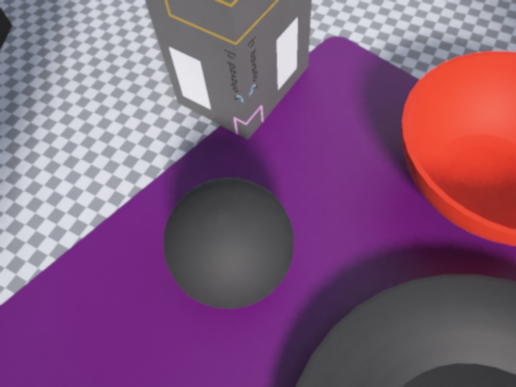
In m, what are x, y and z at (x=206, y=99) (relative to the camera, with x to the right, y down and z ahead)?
(-0.034, -0.062, 0.292)

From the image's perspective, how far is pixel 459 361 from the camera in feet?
0.73

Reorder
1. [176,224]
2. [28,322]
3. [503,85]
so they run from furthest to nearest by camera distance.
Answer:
1. [503,85]
2. [28,322]
3. [176,224]

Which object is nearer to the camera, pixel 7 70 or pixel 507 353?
pixel 507 353

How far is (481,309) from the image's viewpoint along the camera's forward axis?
0.732ft

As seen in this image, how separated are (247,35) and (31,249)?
18.1cm

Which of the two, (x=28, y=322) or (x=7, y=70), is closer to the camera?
(x=28, y=322)

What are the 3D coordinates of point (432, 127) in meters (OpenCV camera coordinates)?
(0.110, -0.041, 0.279)

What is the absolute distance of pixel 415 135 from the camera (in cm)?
26.8

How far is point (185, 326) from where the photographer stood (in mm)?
242

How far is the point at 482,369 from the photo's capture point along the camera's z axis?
0.22 metres

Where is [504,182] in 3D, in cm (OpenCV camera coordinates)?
(15.0, -0.7, 27.0)

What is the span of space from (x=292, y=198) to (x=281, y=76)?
0.279 feet

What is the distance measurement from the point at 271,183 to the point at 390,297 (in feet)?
0.34

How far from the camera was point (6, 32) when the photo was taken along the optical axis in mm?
220

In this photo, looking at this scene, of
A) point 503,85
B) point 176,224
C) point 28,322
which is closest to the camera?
point 176,224

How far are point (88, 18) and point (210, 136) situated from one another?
17.1 centimetres

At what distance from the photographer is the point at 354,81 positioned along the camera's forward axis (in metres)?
0.32

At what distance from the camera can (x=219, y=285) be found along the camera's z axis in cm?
20.0

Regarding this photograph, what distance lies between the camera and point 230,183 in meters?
0.21

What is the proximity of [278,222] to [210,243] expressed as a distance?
0.04 m

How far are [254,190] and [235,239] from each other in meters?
0.03

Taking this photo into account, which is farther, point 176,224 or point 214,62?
point 214,62
